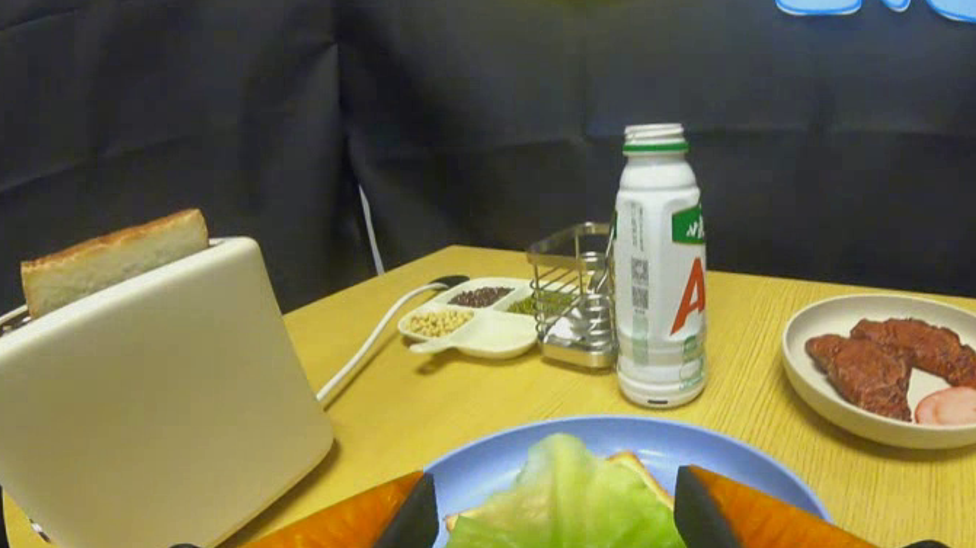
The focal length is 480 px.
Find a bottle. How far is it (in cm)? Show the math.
Position in the image: (659, 268)
Endpoints: (611, 266), (706, 266)
Apparent span = 706 - 611 = 95 px
Real span ≈ 5.7 cm
Depth = focal length × real span / apparent span = 480 × 5.7 / 95 = 28.8 cm
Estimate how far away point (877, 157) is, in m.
0.455
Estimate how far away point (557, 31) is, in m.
0.611
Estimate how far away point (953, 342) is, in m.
0.286
